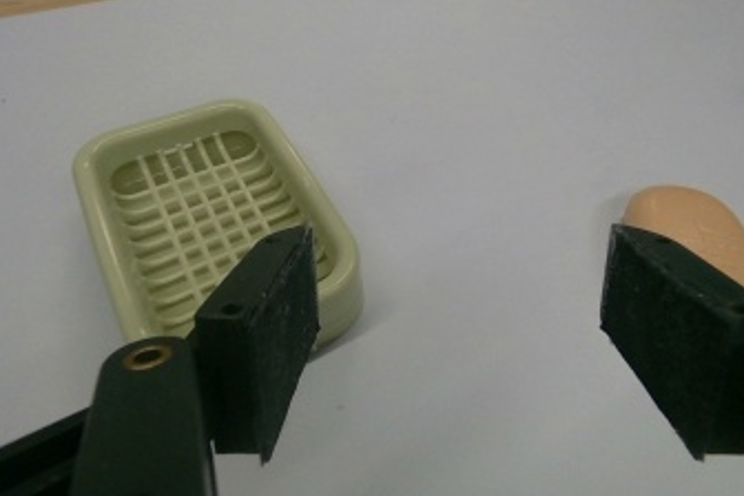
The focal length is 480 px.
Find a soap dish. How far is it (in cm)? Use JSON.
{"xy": [211, 224], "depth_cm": 20.2}
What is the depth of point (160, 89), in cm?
27.8
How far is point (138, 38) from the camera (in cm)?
30.6
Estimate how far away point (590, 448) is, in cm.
17.6
